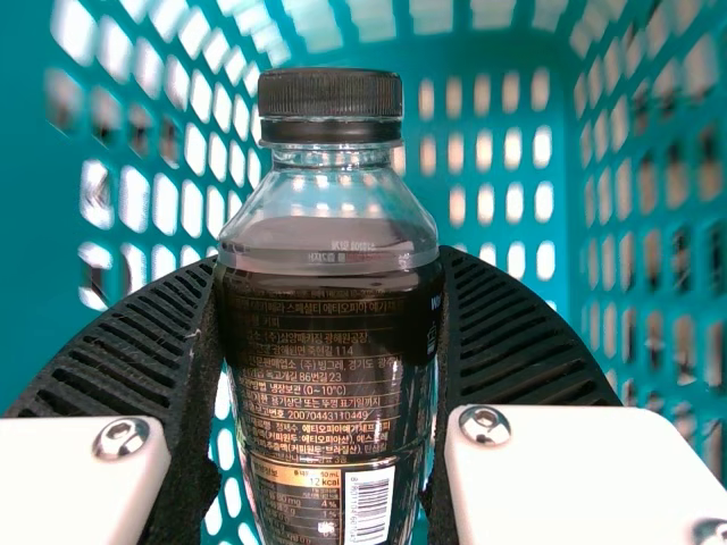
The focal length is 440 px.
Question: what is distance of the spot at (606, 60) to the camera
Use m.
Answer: 0.221

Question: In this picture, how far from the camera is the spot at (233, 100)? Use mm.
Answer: 249

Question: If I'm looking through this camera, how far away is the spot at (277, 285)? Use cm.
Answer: 10.0

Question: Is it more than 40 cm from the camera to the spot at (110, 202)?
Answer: No.

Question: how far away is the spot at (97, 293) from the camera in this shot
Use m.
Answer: 0.170

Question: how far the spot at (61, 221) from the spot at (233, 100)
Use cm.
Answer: 12.5

